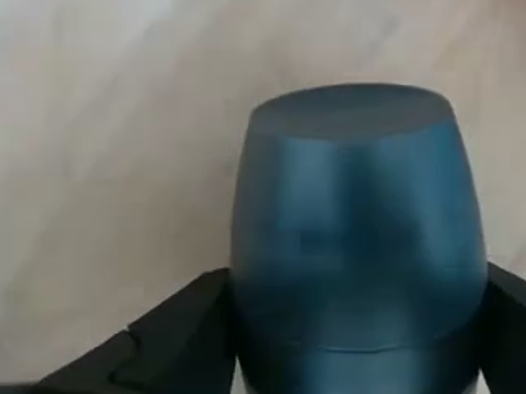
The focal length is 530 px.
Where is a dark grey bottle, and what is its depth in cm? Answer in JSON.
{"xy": [356, 231], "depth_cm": 7.6}
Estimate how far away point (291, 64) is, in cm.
10.2
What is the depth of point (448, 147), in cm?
8.0
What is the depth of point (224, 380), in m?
0.09
